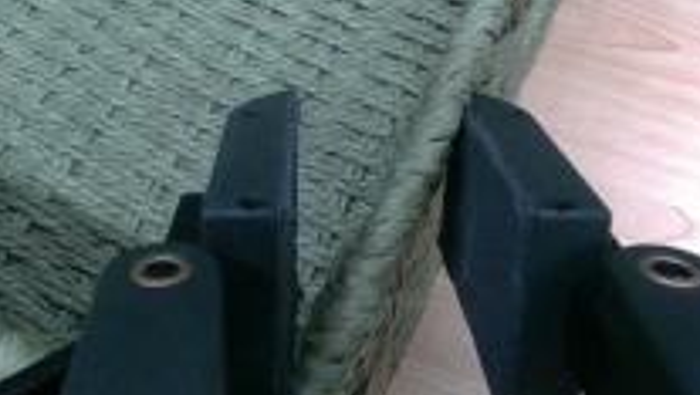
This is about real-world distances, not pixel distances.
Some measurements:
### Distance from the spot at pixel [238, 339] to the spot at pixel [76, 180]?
14.7 centimetres

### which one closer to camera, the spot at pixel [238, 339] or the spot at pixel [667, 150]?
The spot at pixel [238, 339]

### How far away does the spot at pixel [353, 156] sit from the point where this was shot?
21.5 centimetres

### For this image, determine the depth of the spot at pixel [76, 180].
20.9 centimetres

